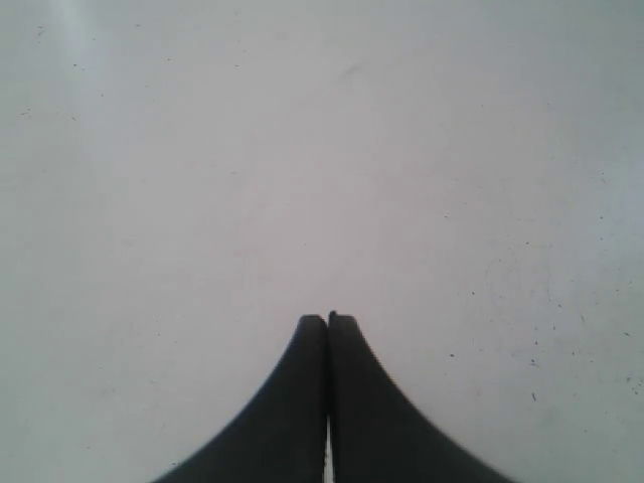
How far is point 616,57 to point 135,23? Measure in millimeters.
Straight line: 429 millimeters.

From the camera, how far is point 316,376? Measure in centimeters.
Depth: 8.7 centimeters.

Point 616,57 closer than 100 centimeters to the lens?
Yep

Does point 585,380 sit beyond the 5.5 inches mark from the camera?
Yep

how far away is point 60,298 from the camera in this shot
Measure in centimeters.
Estimated at 23.9 centimeters.

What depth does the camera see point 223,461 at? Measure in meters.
Roughly 0.063 meters.

